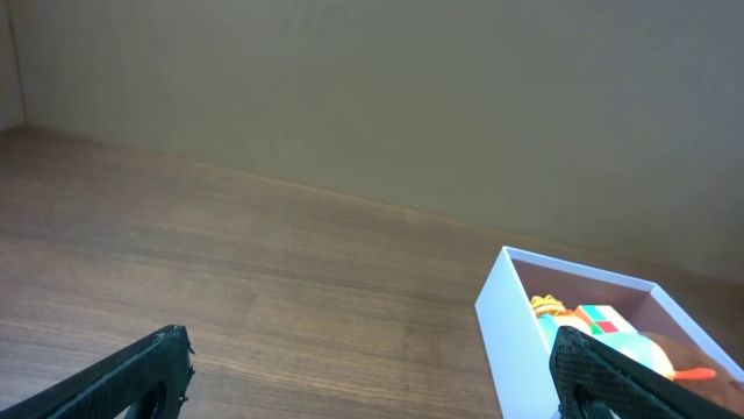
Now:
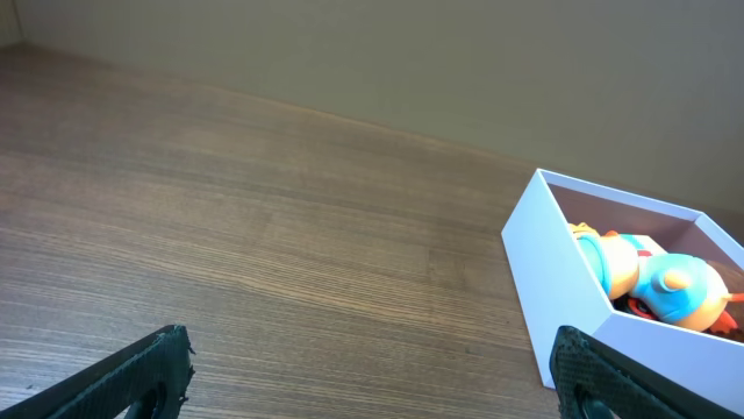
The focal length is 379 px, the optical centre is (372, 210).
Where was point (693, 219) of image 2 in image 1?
[648, 290]
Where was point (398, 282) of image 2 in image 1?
[375, 360]
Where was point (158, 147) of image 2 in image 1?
[149, 227]
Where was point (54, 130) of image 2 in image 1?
[50, 213]
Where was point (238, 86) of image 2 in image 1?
[228, 163]
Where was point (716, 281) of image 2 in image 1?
[661, 358]
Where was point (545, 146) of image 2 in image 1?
[516, 215]
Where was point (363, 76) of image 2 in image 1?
[344, 154]
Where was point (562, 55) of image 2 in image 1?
[524, 136]
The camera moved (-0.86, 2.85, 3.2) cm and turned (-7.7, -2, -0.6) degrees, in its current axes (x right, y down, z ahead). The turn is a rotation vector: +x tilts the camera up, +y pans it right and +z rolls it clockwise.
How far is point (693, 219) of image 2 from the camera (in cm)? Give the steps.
Same point in image 1: (648, 290)
Lens distortion: small
With the camera's turn undone = (648, 290) rotated by (7.7, 2, 0.6) degrees = (662, 242)
Disparity in x = 662 - 693 = -31 px
Pixels from centre = 662 - 372 = 290 px
Depth = (focal length * move right - pixels from centre * move ahead) / disparity = (379 * (-0.86) - 290 * 3.2) / (-31) = (-325.94 - 928) / (-31) = -1253.94 / (-31) = 40.4 cm
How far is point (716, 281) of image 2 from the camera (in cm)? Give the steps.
Same point in image 1: (661, 358)
Lens distortion: small
With the camera's turn undone = (661, 358) rotated by (7.7, 2, 0.6) degrees = (668, 308)
Disparity in x = 668 - 716 = -48 px
Pixels from centre = 668 - 372 = 296 px
Depth = (focal length * move right - pixels from centre * move ahead) / disparity = (379 * (-0.86) - 296 * 3.2) / (-48) = (-325.94 - 947.2) / (-48) = -1273.14 / (-48) = 26.5 cm
